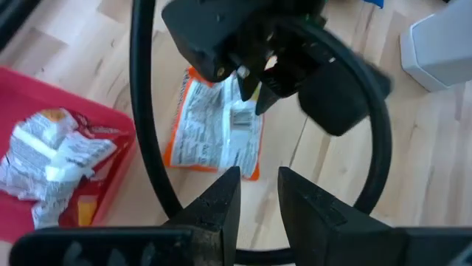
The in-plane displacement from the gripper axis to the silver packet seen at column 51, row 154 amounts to 17.2 centimetres to the left and 3.0 centimetres down.
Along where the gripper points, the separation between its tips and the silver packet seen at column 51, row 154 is 8.9 centimetres.
